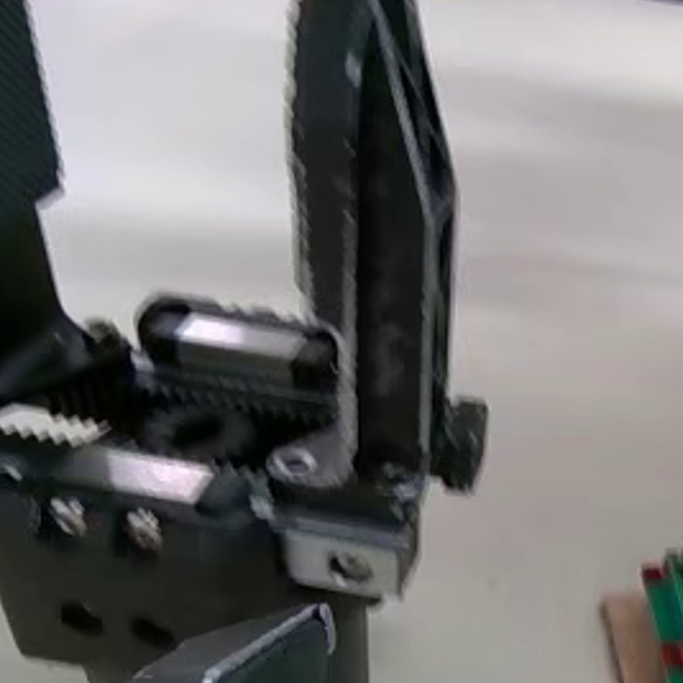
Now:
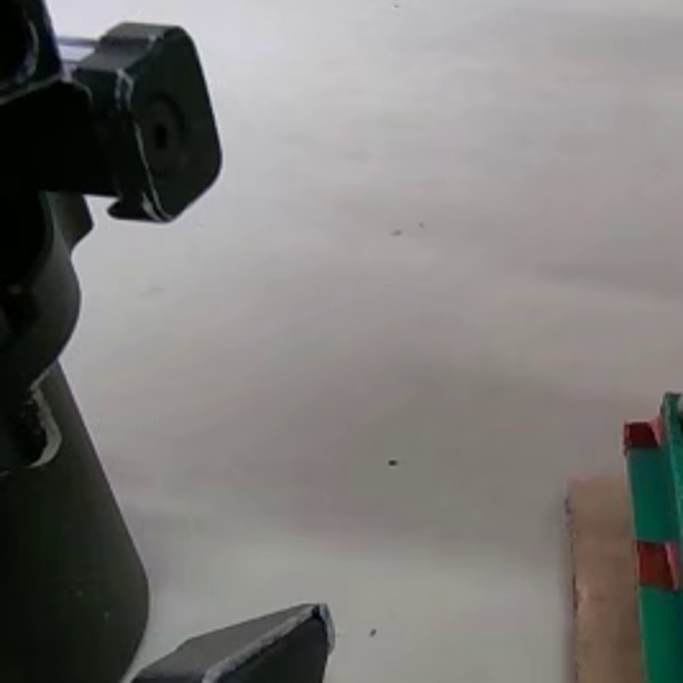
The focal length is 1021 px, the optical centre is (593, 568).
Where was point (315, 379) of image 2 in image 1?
[428, 518]
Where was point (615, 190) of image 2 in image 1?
[604, 374]
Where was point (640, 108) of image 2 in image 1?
[613, 301]
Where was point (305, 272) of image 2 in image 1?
hidden
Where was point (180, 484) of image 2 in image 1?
hidden
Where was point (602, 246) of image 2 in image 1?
[601, 421]
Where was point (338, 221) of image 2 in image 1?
hidden
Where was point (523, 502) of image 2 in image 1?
[578, 609]
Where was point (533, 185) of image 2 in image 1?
[546, 366]
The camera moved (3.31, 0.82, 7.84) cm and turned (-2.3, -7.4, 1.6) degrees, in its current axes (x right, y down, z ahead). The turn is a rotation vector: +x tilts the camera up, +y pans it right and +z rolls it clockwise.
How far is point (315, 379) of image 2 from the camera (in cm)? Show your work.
Match in image 1: (428, 518)
Lens distortion: small
Without the rotation = (428, 518) rotated by (2.3, 7.4, -1.6) degrees = (559, 480)
Shift in x = 559 - 315 = 244 px
Pixels from centre = 559 - 593 = -34 px
Depth = (focal length · move right - pixels from centre · move ahead) / shift = (1021 · 3.31 - (-34) · 7.84) / 244 = (3379.51 - (-266.56)) / 244 = 3646.07 / 244 = 14.9 cm
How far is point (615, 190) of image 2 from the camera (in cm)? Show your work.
Match in image 1: (604, 374)
Lens distortion: small
Without the rotation = (604, 374) rotated by (2.3, 7.4, -1.6) degrees = (731, 327)
Shift in y = 327 - 190 = 137 px
Pixels from centre = 327 - 568 = -241 px
Depth = (focal length · move down - pixels from centre · move ahead) / shift = (1021 · 0.82 - (-241) · 7.84) / 137 = (837.22 - (-1889.44)) / 137 = 2726.66 / 137 = 19.9 cm
